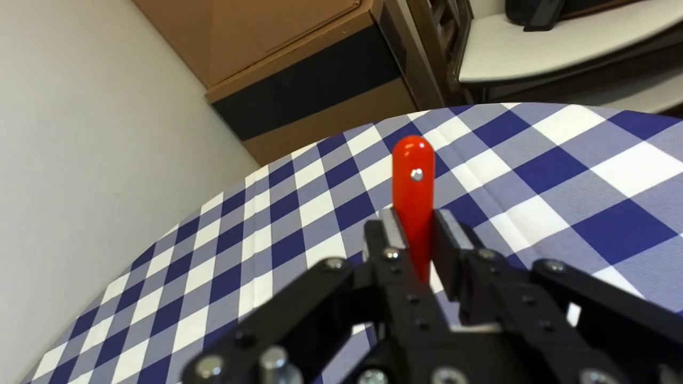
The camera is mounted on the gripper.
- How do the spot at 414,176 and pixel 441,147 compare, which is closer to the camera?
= spot at 414,176
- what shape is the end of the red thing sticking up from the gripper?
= rounded
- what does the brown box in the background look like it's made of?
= It looks like cardboard.
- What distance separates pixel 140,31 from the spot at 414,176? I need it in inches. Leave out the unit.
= 43.1
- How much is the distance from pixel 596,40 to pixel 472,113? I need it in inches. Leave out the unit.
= 16.7
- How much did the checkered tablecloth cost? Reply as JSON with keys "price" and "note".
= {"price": null, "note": "can't tell the price from a photo"}
